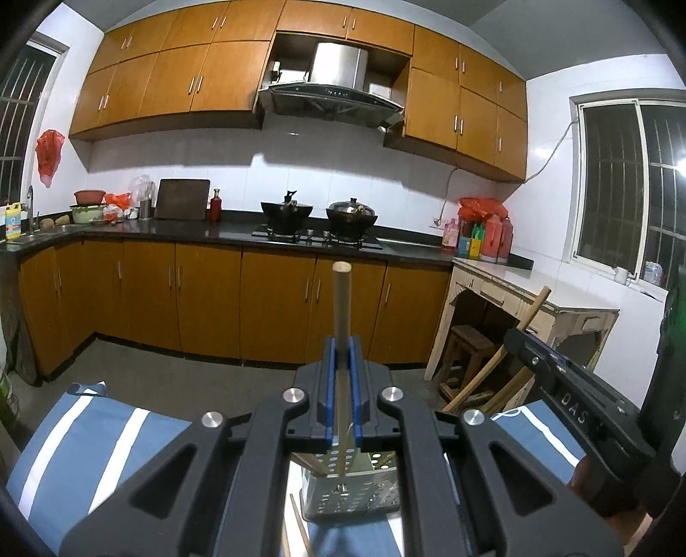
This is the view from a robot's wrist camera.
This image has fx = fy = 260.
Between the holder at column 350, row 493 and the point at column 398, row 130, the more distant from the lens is the point at column 398, row 130.
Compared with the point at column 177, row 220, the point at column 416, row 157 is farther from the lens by 0.27 meters.
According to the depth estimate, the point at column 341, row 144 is 1.69 meters from the camera.
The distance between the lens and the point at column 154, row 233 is 1.14 meters.
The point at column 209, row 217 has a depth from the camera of 1.63 meters.
